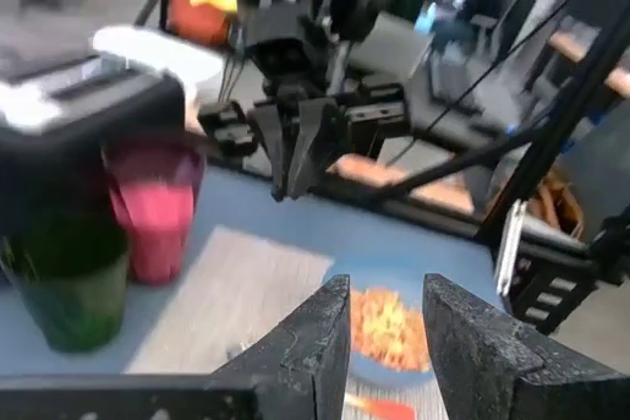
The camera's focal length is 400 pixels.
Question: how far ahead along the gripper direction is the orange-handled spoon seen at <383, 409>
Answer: 219 millimetres

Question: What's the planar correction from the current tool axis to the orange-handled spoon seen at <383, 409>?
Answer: right by 15 millimetres / down by 261 millimetres

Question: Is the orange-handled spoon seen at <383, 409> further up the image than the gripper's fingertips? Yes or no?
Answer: no

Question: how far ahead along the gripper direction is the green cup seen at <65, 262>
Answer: 229 millimetres

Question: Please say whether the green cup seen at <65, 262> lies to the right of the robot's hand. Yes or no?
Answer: no

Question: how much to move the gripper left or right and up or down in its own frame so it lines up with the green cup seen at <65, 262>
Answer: left by 280 millimetres / down by 101 millimetres

